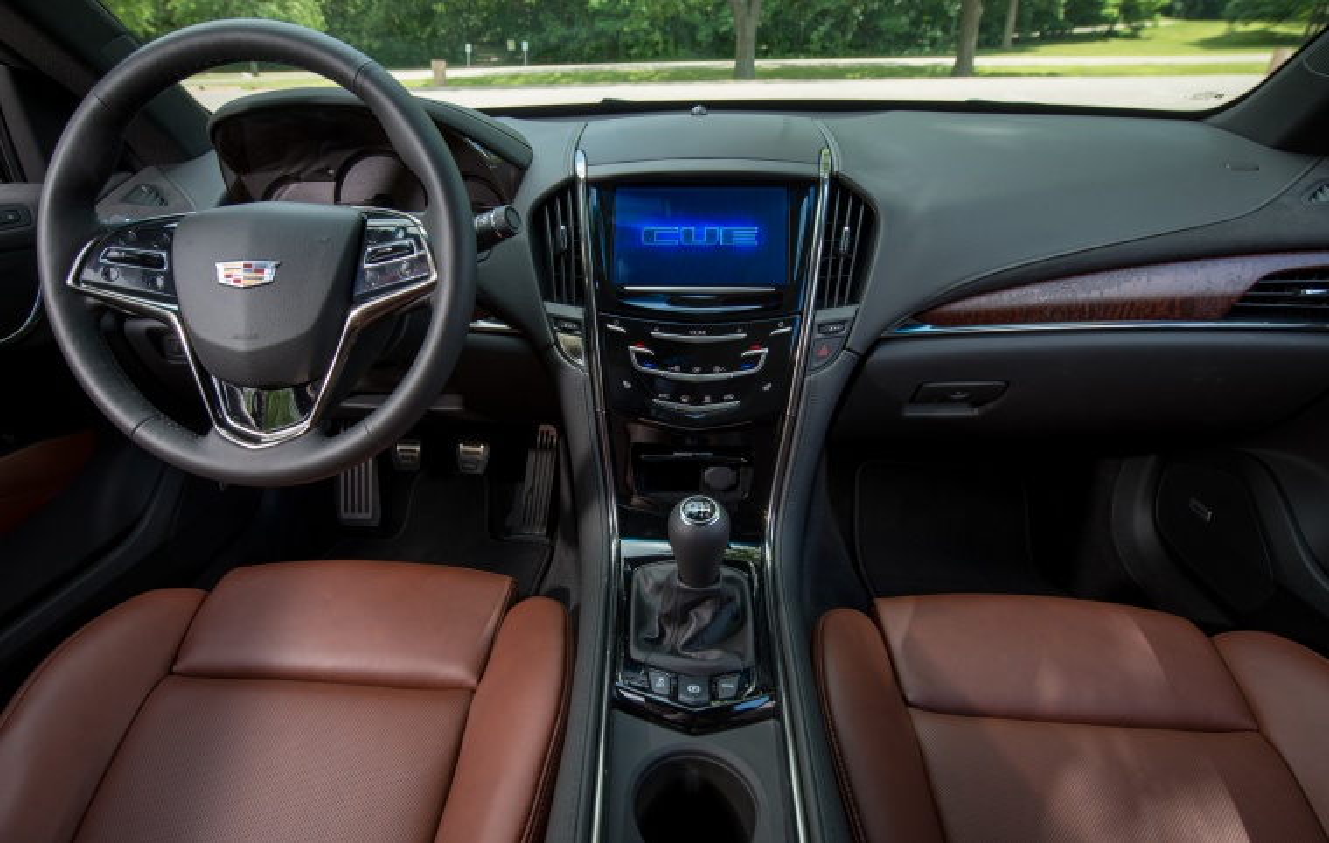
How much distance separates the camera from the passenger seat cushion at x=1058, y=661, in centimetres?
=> Roughly 88.0 cm.
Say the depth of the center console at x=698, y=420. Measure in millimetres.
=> Roughly 1039 mm.
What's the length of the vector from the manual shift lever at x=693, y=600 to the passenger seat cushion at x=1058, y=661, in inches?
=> Roughly 13.8 in.
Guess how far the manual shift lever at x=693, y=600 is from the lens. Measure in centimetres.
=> Roughly 96.5 cm.
